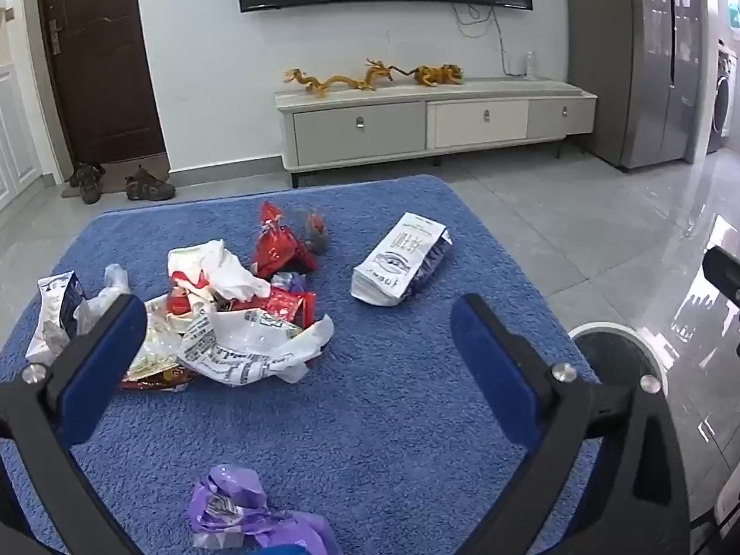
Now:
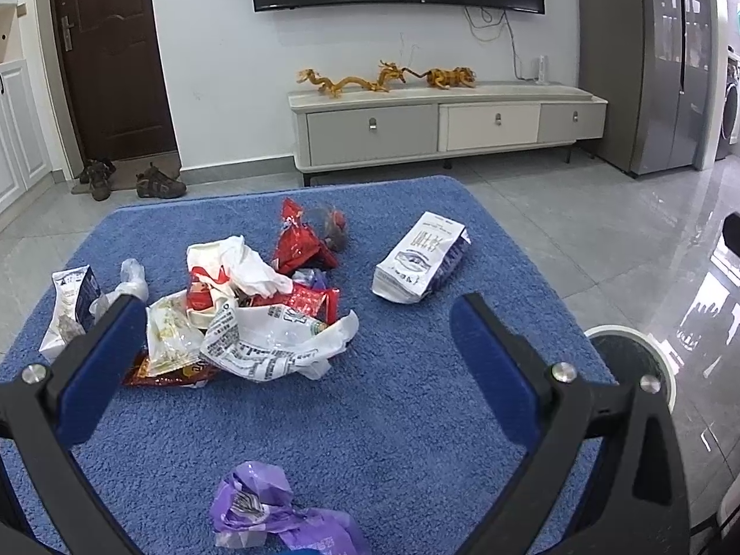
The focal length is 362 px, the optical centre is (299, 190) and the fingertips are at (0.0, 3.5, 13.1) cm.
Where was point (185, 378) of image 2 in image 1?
[165, 382]
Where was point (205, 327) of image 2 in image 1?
[183, 332]
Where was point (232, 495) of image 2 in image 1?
[207, 497]
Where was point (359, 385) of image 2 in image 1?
[337, 388]
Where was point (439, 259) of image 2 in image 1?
[418, 261]
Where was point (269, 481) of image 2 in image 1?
[242, 484]
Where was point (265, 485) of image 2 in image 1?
[237, 487]
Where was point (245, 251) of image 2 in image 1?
[224, 255]
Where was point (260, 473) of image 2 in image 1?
[233, 476]
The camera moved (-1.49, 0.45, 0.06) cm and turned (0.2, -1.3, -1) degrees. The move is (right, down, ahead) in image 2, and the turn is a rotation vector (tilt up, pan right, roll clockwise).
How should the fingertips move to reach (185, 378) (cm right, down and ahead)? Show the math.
Match in image 1: (165, 382)
Lens distortion: too large to triangulate
Depth: about 25.8 cm
Right of the camera: about -9.4 cm
Down from the camera: about 15.5 cm
Offset = (right, down, depth) - fingertips = (-9.4, 15.5, 25.8) - (0.0, 3.5, 13.1) = (-9.4, 12.0, 12.7) cm
Between the fingers? no
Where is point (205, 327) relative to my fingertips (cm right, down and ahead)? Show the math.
Match in image 1: (183, 332)
Lens distortion: too large to triangulate
Depth: about 29.0 cm
Right of the camera: about -8.2 cm
Down from the camera: about 11.9 cm
Offset = (right, down, depth) - fingertips = (-8.2, 11.9, 29.0) - (0.0, 3.5, 13.1) = (-8.2, 8.4, 15.9) cm
Between the fingers? no
